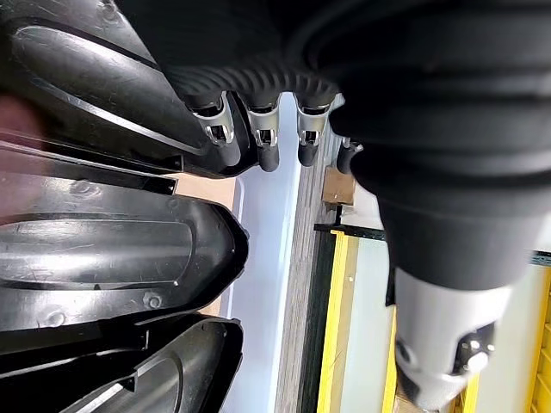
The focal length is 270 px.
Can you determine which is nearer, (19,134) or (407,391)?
(407,391)

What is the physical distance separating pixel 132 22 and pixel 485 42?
8.0cm

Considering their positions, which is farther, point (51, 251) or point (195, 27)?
point (51, 251)

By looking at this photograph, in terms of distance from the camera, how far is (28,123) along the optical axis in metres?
0.193

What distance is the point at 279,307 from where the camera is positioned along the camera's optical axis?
14.54 inches

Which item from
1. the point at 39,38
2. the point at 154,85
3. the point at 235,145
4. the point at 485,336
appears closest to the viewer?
the point at 485,336

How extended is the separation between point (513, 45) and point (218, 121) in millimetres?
117

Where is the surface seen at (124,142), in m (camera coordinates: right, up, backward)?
(-0.143, 0.073, -0.247)

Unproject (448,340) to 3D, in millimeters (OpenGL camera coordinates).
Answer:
(39, -27, -63)

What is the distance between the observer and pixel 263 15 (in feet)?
0.197

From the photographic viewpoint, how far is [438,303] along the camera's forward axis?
61 mm

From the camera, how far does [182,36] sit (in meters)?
0.071

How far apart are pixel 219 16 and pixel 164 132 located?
24.0cm

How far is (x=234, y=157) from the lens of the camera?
0.570 feet

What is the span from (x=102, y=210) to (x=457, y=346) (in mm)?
277

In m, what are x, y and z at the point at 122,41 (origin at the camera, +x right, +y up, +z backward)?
(-0.136, 0.155, -0.232)

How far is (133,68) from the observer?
0.243m

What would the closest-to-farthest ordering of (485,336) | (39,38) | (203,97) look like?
1. (485,336)
2. (203,97)
3. (39,38)

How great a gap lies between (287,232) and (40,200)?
10.20 inches

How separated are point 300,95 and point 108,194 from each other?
0.711 feet

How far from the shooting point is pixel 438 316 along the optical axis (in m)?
0.062

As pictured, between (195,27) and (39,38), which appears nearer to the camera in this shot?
(195,27)

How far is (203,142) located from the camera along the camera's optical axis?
313mm
